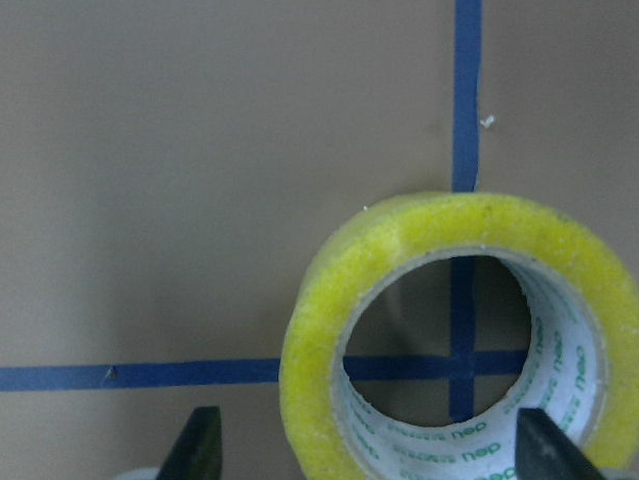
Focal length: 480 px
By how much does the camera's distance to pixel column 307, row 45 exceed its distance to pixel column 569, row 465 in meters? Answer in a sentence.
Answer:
The depth gap between pixel column 569, row 465 and the farther pixel column 307, row 45 is 0.068 m.
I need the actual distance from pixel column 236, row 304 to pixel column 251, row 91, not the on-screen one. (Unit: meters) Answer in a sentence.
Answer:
The real-world distance between pixel column 236, row 304 and pixel column 251, row 91 is approximately 0.081 m.
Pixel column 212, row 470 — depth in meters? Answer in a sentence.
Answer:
The camera is separated from pixel column 212, row 470 by 0.138 m.
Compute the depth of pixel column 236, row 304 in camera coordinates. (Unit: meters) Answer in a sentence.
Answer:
The estimated depth of pixel column 236, row 304 from the camera is 0.190 m.
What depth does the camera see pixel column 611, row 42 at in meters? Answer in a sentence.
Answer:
The depth of pixel column 611, row 42 is 0.178 m.
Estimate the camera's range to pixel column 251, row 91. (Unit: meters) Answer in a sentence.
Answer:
The camera depth at pixel column 251, row 91 is 0.181 m.
